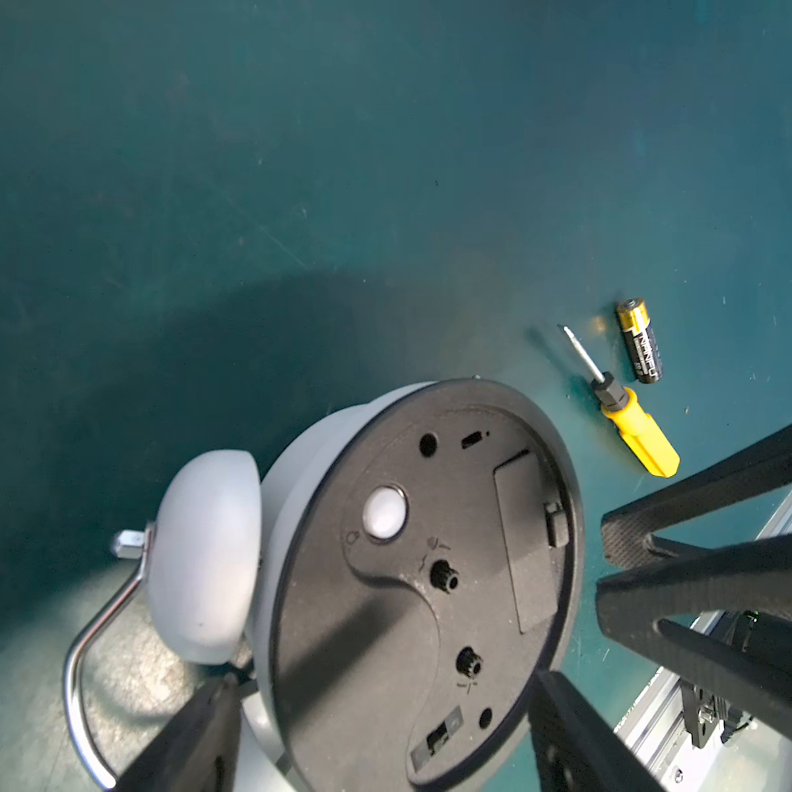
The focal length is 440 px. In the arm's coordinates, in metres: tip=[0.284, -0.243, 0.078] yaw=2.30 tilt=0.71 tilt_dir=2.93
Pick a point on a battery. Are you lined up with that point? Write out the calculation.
Battery: pixel (632, 311)
Going straight down, the gripper lands at: (277, 573)
Offset right in the image ≈ 0.201 m
Offset up in the image ≈ 0.097 m
Image right, in the arm's axes = (cos(yaw), sin(yaw)) = (cos(2.30), sin(2.30)) = (-0.666, 0.746)
Image up, in the arm's axes = (-sin(yaw), cos(yaw)) = (-0.746, -0.666)
Move = offset right * image right + offset up * image up = 0.201 * (-0.666, 0.746) + 0.097 * (-0.746, -0.666) = (-0.206, 0.085) m
New position = tip + move = (0.284, -0.243) + (-0.206, 0.085) = (0.078, -0.158) m
Distance to move = sqrt((-0.206)^2 + 0.085^2) = 0.223 m
Lined up (within 0.02 m)? 0.223 >= 0.02, so no
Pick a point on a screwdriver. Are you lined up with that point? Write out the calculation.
Screwdriver: pixel (619, 402)
Going straight down, the gripper lands at: (277, 573)
Offset right in the image ≈ 0.186 m
Offset up in the image ≈ 0.050 m
Image right, in the arm's axes = (cos(yaw), sin(yaw)) = (cos(2.30), sin(2.30)) = (-0.666, 0.746)
Image up, in the arm's axes = (-sin(yaw), cos(yaw)) = (-0.746, -0.666)
Move = offset right * image right + offset up * image up = 0.186 * (-0.666, 0.746) + 0.050 * (-0.746, -0.666) = (-0.161, 0.105) m
New position = tip + move = (0.284, -0.243) + (-0.161, 0.105) = (0.123, -0.138) m
Distance to move = sqrt((-0.161)^2 + 0.105^2) = 0.192 m
Lined up (within 0.02 m)? 0.192 >= 0.02, so no
